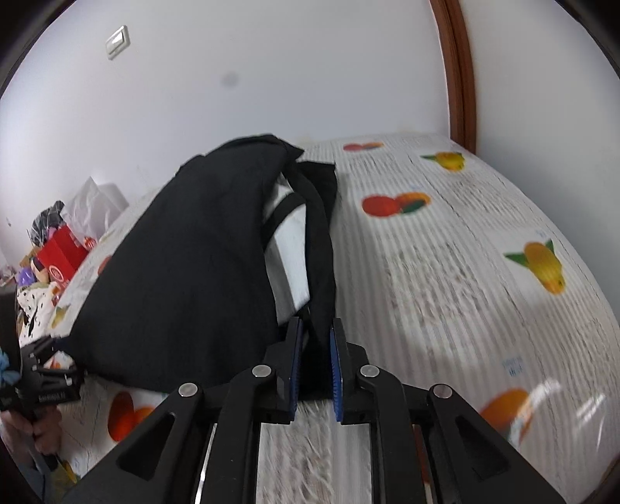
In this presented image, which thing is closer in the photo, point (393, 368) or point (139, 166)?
point (393, 368)

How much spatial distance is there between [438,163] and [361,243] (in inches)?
8.94

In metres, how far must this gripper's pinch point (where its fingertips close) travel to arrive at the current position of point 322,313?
0.009

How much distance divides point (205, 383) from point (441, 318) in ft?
0.52

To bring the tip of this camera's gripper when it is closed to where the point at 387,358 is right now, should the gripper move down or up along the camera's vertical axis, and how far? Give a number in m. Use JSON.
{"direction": "down", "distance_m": 0.024}

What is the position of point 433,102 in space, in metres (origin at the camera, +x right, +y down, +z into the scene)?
(0.274, -0.368, 0.408)

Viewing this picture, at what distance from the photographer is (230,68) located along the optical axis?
376mm

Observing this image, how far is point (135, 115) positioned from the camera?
420mm

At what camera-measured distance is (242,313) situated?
0.458 feet

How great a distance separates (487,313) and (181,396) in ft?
0.59

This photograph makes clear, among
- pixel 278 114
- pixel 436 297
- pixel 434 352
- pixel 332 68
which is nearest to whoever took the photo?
pixel 434 352

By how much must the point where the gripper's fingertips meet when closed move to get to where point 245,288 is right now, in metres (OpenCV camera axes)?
(-0.044, -0.020, 0.017)

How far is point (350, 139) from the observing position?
46.9cm

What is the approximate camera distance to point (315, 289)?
13.7 cm

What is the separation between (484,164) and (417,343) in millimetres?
351

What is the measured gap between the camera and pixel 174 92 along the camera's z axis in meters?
0.40

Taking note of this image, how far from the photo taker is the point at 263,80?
0.40 meters

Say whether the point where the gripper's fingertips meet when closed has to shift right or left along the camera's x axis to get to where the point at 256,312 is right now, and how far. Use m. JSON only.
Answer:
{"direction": "left", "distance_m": 0.036}

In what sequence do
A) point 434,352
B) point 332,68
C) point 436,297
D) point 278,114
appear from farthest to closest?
point 278,114
point 332,68
point 436,297
point 434,352

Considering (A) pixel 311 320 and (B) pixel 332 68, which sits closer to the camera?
(A) pixel 311 320

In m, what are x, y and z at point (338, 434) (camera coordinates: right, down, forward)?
(0.013, 0.090, 0.102)

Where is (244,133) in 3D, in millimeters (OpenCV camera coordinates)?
(-163, -301, 488)

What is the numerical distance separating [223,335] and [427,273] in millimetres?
154

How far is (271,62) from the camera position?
374mm

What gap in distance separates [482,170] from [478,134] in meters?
0.20

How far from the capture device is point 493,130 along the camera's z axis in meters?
0.32

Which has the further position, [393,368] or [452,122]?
[452,122]
